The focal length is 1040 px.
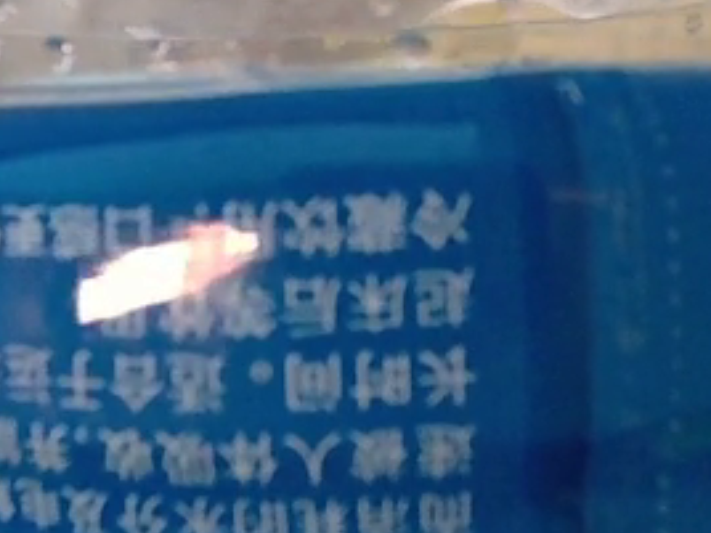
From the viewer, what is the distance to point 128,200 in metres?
0.04

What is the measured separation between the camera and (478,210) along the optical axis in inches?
1.37

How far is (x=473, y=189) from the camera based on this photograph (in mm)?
35

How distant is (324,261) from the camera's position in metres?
0.03

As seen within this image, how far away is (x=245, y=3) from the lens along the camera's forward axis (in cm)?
11.7

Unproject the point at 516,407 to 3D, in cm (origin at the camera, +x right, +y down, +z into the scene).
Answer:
(0.5, 0.5, 3.5)

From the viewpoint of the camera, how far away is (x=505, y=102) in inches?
1.43

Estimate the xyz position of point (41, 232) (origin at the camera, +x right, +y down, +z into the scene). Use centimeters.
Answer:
(-1.1, -0.1, 3.7)

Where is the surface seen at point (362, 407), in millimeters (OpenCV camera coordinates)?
(0, 4, 35)

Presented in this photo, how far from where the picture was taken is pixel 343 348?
34 millimetres

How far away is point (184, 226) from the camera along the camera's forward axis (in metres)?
0.04

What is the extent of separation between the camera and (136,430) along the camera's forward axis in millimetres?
36
